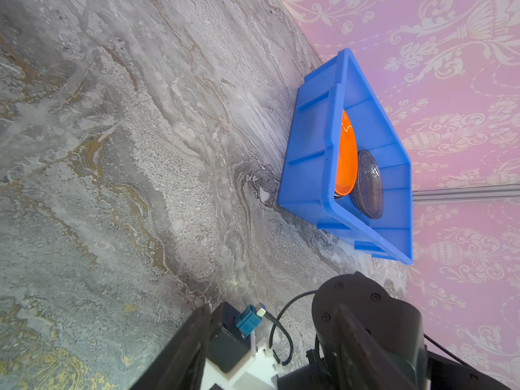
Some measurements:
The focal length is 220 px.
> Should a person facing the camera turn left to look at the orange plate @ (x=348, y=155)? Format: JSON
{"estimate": "yes"}
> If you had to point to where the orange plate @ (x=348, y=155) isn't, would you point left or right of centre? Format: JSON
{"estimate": "left"}
